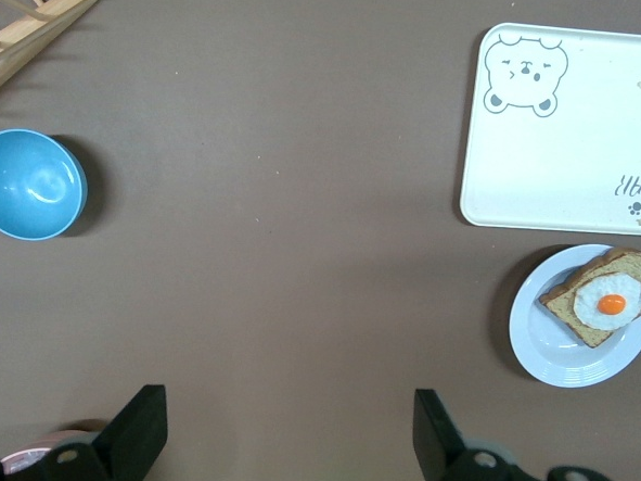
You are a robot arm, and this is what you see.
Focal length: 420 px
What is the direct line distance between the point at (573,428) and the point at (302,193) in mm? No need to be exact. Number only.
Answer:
580
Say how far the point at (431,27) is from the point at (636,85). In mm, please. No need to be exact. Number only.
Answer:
298
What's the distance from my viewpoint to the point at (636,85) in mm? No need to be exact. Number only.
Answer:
583
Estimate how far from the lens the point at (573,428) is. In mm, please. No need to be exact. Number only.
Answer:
673
